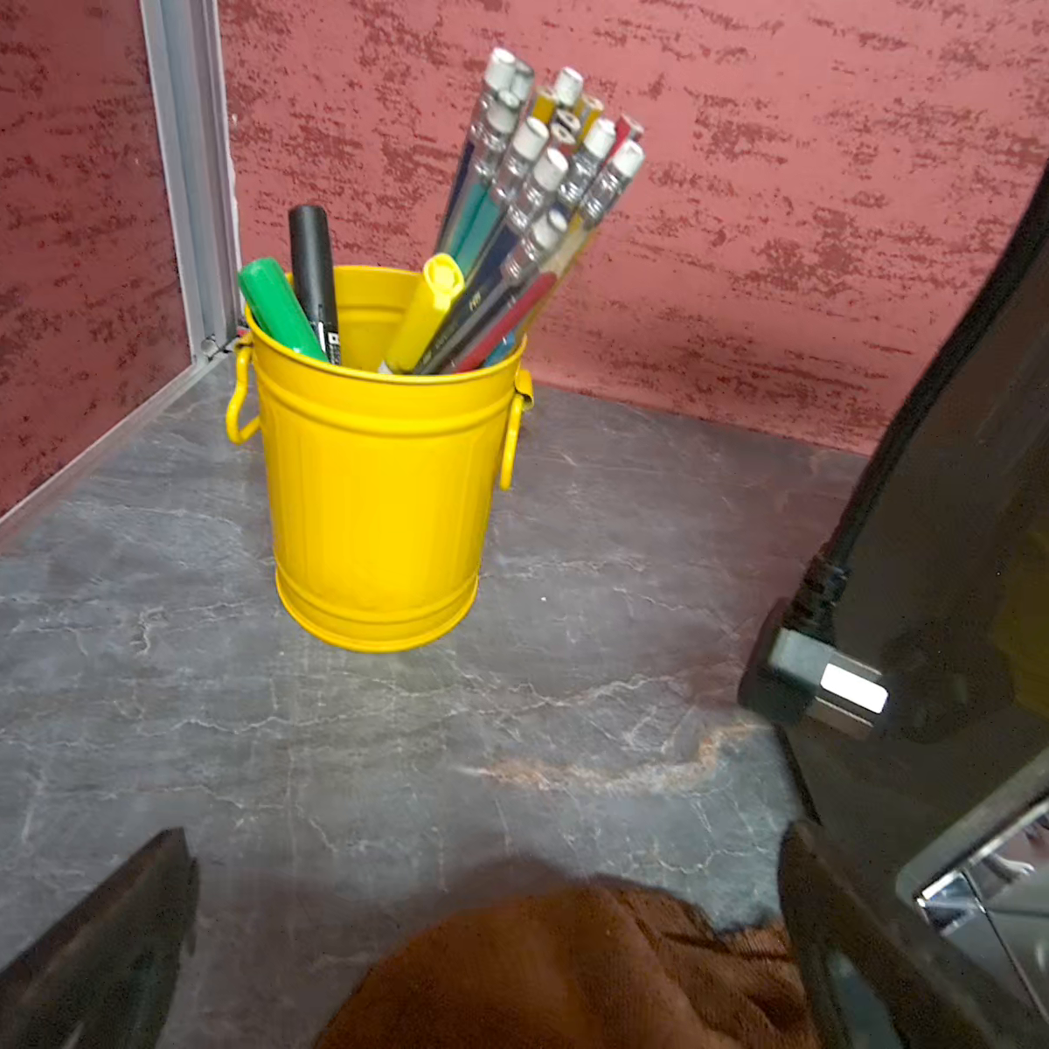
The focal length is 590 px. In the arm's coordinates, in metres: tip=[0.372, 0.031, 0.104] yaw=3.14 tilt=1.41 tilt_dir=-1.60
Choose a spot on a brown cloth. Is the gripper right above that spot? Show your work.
Brown cloth: at (581, 967)
Where the gripper would land: (438, 1012)
Offset right in the image ≈ 0.033 m
Offset up in the image ≈ 0.006 m
Image right, in the arm's axes = (cos(yaw), sin(yaw)) = (cos(3.14), sin(3.14)) = (-1.000, 0.002)
Image up, in the arm's axes = (-sin(yaw), cos(yaw)) = (-0.002, -1.000)
Move = offset right × image right + offset up × image up = 0.033 × (-1.000, 0.002) + 0.006 × (-0.002, -1.000) = (-0.033, -0.006) m
New position = tip + move = (0.372, 0.031) + (-0.033, -0.006) = (0.339, 0.025) m
Distance to move = √((-0.033)² + (-0.006)²) = 0.034 m
Lined up (within 0.02 m)? 0.034 ≥ 0.02, so no
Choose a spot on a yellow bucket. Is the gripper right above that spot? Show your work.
Yellow bucket: at (389, 453)
Where the gripper would land: (438, 1012)
Offset right in the image ≈ -0.029 m
Offset up in the image ≈ 0.116 m
Image right, in the arm's axes = (cos(yaw), sin(yaw)) = (cos(3.14), sin(3.14)) = (-1.000, 0.002)
Image up, in the arm's axes = (-sin(yaw), cos(yaw)) = (-0.002, -1.000)
Move = offset right × image right + offset up × image up = -0.029 × (-1.000, 0.002) + 0.116 × (-0.002, -1.000) = (0.029, -0.116) m
New position = tip + move = (0.372, 0.031) + (0.029, -0.116) = (0.401, -0.085) m
Distance to move = √(0.029² + (-0.116)²) = 0.120 m
Lined up (within 0.02 m)? 0.120 ≥ 0.02, so no
